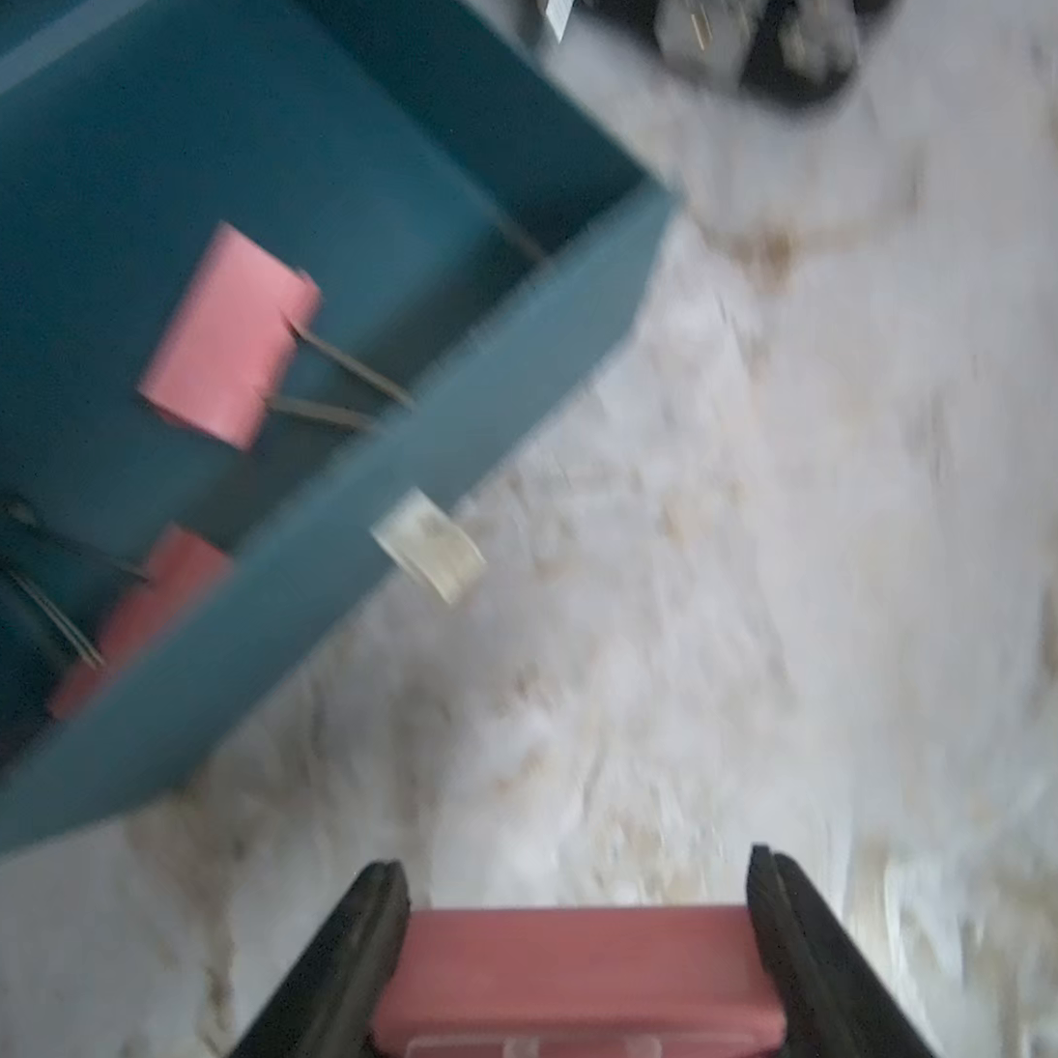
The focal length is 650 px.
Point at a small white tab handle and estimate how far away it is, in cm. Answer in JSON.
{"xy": [426, 543], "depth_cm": 14.6}
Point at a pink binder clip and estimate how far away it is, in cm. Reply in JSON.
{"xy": [566, 966], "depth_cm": 8.6}
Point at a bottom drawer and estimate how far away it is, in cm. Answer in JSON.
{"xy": [283, 614], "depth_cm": 13.8}
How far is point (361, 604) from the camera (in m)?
0.175
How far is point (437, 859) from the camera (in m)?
0.166
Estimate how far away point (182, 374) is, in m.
0.168
